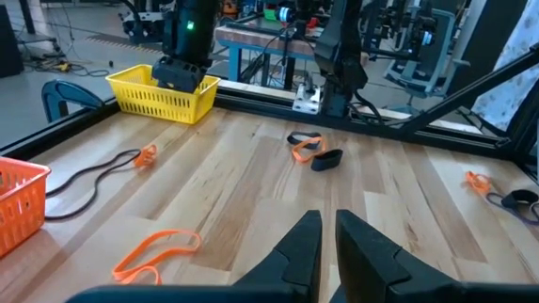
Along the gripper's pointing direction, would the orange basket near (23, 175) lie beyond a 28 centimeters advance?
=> no
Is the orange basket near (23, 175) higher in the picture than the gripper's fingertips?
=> yes
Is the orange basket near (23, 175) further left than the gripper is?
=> yes
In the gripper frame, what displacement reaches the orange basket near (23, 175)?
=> left by 25.0 centimeters; down by 3.6 centimeters; forward by 14.4 centimeters
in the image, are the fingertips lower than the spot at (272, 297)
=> no
